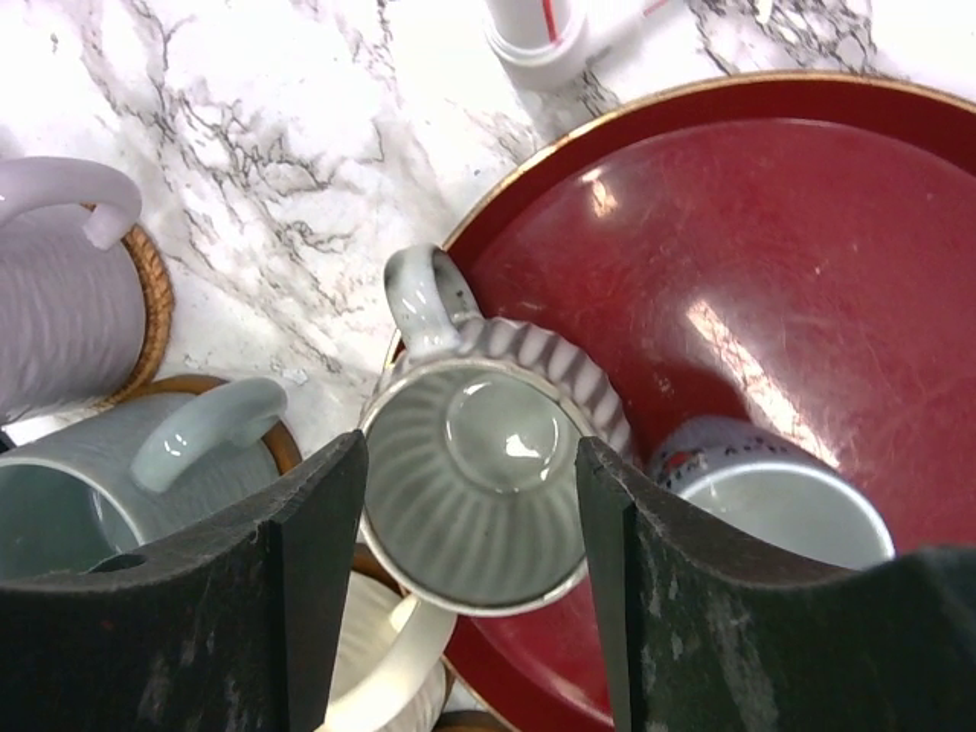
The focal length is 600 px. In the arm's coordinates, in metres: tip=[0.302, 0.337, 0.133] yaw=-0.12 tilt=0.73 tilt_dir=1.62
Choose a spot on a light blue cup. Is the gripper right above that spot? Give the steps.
Light blue cup: pixel (133, 473)
Going straight down, the gripper lands at: (517, 378)
Gap right in the picture ≈ -0.127 m
Gap up in the picture ≈ -0.023 m
Picture right, in the arm's axes = (cos(yaw), sin(yaw)) = (cos(-0.12), sin(-0.12)) = (0.993, -0.120)
Picture up, in the arm's axes = (-sin(yaw), cos(yaw)) = (0.120, 0.993)
Move = gap right * picture right + gap up * picture up = -0.127 * (0.993, -0.120) + (-0.023) * (0.120, 0.993) = (-0.129, -0.008) m
Goal = tip + move = (0.302, 0.337) + (-0.129, -0.008) = (0.173, 0.329) m
Distance to move = sqrt((-0.129)^2 + (-0.008)^2) = 0.129 m
Lined up (within 0.02 m)? 0.129 >= 0.02, so no
